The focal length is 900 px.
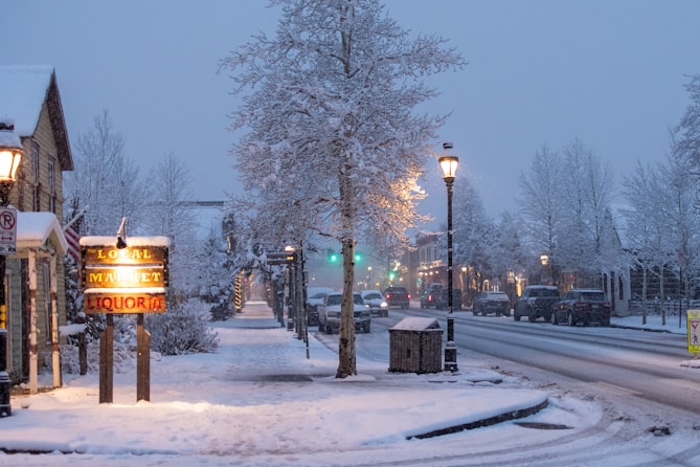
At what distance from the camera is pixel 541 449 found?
1044cm

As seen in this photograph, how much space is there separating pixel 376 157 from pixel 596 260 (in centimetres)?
3893

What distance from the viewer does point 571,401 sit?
48.8 ft

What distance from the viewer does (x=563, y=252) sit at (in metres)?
57.1

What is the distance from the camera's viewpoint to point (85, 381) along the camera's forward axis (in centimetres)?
1931

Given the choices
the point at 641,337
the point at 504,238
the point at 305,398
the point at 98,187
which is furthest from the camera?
the point at 504,238

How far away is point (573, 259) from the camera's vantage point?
186 feet

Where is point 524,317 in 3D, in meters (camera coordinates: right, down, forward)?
(10.74, 5.18, 55.00)

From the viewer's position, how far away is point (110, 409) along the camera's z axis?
12.8 m

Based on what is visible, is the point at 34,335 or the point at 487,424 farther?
the point at 34,335

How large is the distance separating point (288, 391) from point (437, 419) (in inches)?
195

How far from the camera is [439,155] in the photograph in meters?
19.0

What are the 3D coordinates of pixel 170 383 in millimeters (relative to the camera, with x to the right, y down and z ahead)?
(-3563, 2980, 18219)

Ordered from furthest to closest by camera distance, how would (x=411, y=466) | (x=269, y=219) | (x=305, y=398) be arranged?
(x=269, y=219)
(x=305, y=398)
(x=411, y=466)

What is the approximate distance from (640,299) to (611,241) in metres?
6.06

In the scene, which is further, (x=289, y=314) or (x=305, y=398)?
(x=289, y=314)

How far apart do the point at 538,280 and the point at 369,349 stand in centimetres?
4376

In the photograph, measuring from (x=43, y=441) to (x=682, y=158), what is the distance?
34513mm

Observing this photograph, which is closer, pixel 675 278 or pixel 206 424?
pixel 206 424

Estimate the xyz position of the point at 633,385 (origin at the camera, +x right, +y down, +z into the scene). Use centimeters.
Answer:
(537, 289, 1686)

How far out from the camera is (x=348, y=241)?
18.7 meters

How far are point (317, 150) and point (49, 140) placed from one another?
364 inches

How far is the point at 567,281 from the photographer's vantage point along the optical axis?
6453 cm
